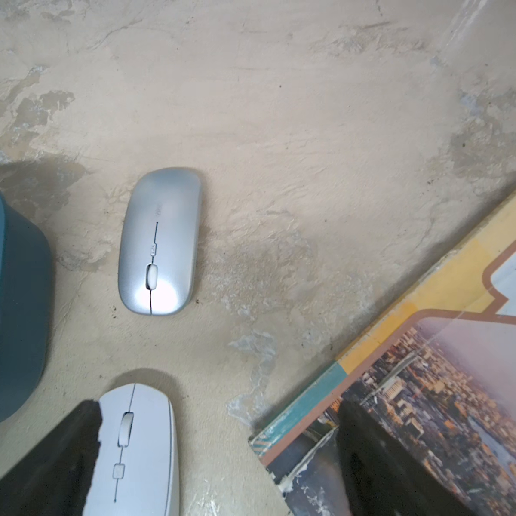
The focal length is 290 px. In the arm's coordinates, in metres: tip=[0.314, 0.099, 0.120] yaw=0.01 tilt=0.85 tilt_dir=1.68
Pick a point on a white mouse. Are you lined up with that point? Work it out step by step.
White mouse: at (135, 482)
Spot straight below the gripper: (238, 401)
Offset right in the image ≈ -0.057 m
Offset up in the image ≈ -0.037 m
Image right, in the arm's axes = (cos(yaw), sin(yaw)) = (cos(0.01), sin(0.01)) = (1.000, 0.010)
Image up, in the arm's axes = (-sin(yaw), cos(yaw)) = (-0.010, 1.000)
Move = offset right × image right + offset up × image up = -0.057 × (1.000, 0.010) + (-0.037) × (-0.010, 1.000) = (-0.057, -0.038) m
New position = tip + move = (0.314, 0.099) + (-0.057, -0.038) = (0.257, 0.061) m
Length of the move = √((-0.057)² + (-0.038)²) = 0.069 m
Lined up (within 0.02 m)? 0.069 ≥ 0.02, so no
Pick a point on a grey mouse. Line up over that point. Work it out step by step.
Grey mouse: at (158, 241)
Spot straight below the gripper: (238, 401)
Offset right in the image ≈ -0.054 m
Offset up in the image ≈ 0.099 m
Image right, in the arm's axes = (cos(yaw), sin(yaw)) = (cos(0.01), sin(0.01)) = (1.000, 0.010)
Image up, in the arm's axes = (-sin(yaw), cos(yaw)) = (-0.010, 1.000)
Move = offset right × image right + offset up × image up = -0.054 × (1.000, 0.010) + 0.099 × (-0.010, 1.000) = (-0.055, 0.098) m
New position = tip + move = (0.314, 0.099) + (-0.055, 0.098) = (0.259, 0.197) m
Length of the move = √((-0.055)² + 0.098²) = 0.112 m
Already lined up (within 0.02 m)? 0.112 ≥ 0.02, so no
